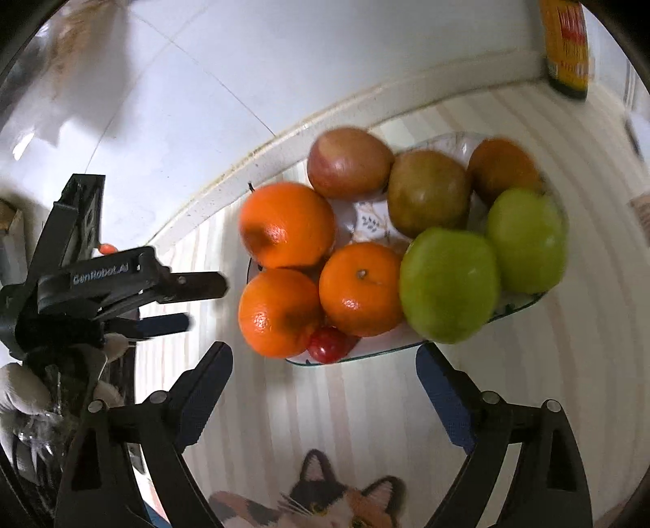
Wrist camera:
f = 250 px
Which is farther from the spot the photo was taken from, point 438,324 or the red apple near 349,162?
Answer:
red apple near 349,162
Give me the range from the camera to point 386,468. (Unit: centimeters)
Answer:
14.7
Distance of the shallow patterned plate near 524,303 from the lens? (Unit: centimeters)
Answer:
11.8
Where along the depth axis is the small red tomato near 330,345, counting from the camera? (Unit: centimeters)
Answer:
16.1
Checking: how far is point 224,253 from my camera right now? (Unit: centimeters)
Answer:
33.2
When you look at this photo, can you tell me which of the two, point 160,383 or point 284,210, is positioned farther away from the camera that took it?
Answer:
point 160,383
